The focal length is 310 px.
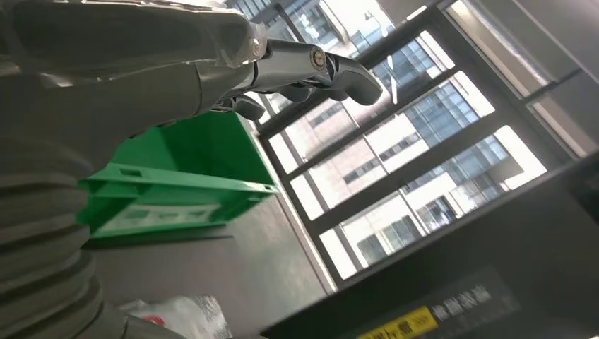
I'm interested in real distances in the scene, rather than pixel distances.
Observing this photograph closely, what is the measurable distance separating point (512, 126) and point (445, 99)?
1.837ft

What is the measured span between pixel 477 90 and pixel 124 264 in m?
2.857

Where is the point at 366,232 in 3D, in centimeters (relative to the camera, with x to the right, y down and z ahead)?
(58.6, 57.9, 269.4)

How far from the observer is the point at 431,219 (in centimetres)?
256.1

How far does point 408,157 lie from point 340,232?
2.936 ft

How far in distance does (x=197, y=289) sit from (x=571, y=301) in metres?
0.375

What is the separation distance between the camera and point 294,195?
9.427ft

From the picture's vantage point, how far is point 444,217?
8.318ft

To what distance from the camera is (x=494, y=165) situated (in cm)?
245.5

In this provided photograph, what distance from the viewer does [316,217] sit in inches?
109.98

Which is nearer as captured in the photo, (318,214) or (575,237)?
(575,237)

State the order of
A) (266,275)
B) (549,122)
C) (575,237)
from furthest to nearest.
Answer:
1. (549,122)
2. (266,275)
3. (575,237)

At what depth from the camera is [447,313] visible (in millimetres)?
324

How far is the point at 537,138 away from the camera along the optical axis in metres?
2.383

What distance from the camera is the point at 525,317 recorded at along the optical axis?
0.300 m

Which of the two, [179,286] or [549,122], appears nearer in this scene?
[179,286]

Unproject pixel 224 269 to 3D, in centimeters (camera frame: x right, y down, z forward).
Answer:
(-10.0, 13.6, 40.6)

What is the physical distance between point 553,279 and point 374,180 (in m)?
2.437

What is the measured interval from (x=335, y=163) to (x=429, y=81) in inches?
42.19

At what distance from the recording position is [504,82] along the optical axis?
2432 mm

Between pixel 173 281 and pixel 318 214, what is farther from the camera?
pixel 318 214

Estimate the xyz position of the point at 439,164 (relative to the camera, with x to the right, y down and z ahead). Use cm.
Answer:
(117.9, -2.0, 256.3)

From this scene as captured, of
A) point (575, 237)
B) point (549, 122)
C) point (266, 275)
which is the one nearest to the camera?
point (575, 237)
